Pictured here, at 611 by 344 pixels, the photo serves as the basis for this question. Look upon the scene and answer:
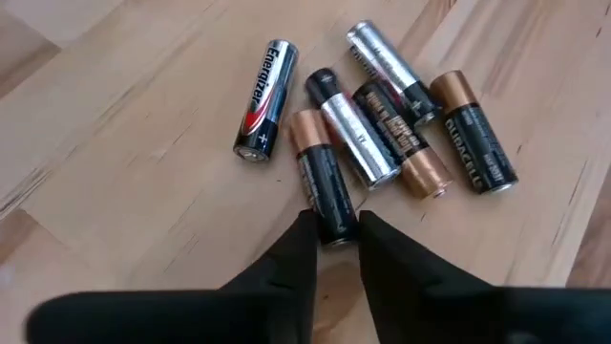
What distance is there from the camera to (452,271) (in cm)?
6.4

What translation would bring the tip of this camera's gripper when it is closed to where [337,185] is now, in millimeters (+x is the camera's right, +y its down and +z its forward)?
(-2, -14, -10)

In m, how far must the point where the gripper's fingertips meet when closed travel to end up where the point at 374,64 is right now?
0.06

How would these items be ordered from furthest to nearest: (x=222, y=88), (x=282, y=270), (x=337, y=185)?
(x=222, y=88), (x=337, y=185), (x=282, y=270)

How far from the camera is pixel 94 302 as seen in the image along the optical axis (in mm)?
35

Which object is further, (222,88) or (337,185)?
(222,88)

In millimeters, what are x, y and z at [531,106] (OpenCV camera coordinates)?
(86, -25, 120)

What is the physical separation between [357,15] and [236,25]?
0.05 meters

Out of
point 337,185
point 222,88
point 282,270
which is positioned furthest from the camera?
point 222,88

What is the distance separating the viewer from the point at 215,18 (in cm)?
13.0

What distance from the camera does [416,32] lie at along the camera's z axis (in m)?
0.13

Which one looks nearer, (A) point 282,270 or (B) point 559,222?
(A) point 282,270

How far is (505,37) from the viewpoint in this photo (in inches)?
5.13

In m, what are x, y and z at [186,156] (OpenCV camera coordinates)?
(-0.045, -0.006, 0.110)

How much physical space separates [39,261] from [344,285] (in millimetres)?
97

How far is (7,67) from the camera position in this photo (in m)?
0.12

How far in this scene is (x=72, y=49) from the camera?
12.4 centimetres

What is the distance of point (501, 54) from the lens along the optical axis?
0.13 metres

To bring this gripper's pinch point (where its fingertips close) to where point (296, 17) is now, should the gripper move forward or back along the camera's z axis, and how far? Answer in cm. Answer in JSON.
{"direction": "forward", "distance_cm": 2.2}

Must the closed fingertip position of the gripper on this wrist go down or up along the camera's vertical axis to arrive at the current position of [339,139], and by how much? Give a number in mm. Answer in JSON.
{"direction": "up", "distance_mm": 30}

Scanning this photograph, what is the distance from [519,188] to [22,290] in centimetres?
16.7

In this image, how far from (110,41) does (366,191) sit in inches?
4.69

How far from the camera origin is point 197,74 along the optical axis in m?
0.12

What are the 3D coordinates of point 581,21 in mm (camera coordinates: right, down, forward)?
(118, -66, 134)

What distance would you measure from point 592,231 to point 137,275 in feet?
0.50

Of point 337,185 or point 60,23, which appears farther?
point 60,23

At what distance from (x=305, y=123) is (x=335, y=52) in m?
0.04
